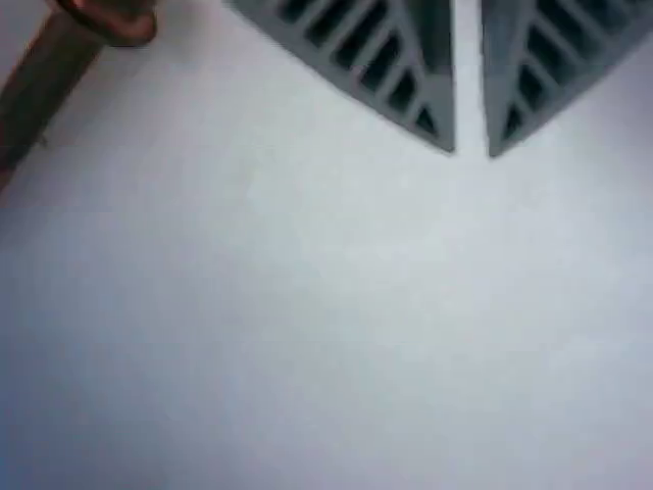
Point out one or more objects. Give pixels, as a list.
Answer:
- level bolt (62, 62)

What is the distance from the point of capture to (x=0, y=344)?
6.74 inches
